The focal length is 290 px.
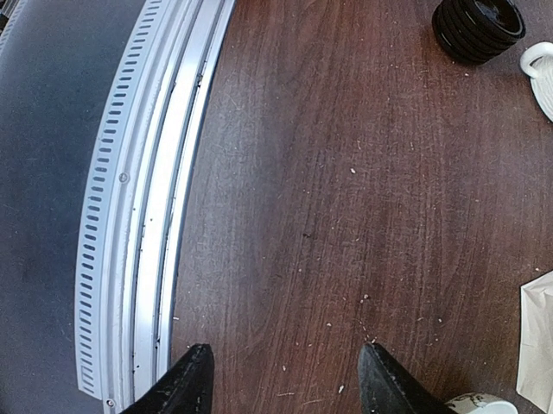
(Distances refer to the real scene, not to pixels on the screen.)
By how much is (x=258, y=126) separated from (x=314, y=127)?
5.5 cm

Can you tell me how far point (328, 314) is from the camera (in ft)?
0.866

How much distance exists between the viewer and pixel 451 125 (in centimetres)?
27.3

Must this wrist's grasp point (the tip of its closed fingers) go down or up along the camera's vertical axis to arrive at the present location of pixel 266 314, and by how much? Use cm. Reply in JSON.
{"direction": "down", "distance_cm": 5.0}

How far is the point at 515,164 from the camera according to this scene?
10.49 inches

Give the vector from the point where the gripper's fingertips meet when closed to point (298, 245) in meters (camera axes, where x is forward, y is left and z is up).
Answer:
(0.178, -0.015, 0.017)

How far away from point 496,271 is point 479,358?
0.340 feet

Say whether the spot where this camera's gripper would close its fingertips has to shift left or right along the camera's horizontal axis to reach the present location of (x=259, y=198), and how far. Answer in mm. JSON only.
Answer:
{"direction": "left", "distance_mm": 22}

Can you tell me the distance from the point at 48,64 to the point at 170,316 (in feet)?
1.288

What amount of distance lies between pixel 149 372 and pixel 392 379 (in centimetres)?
29.8

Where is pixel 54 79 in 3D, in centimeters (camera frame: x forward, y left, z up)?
(29.6, 31.5, 17.4)

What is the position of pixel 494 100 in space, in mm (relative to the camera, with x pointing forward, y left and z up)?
(273, -258, 126)

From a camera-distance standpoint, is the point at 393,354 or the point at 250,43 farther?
the point at 250,43

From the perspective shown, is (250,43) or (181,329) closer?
(181,329)

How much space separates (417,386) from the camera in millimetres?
61

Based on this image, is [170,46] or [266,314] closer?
[266,314]

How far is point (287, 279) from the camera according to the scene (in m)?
0.268

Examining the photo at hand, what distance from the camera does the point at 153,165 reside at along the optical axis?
0.924 ft

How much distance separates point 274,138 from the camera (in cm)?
28.0

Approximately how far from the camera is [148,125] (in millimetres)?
284

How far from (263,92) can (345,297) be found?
21.7cm

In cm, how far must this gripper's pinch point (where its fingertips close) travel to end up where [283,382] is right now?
21.0

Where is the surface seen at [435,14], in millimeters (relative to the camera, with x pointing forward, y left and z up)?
(261, -181, 224)

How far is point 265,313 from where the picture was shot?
0.874 ft

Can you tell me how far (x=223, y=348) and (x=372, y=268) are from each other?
0.548 ft
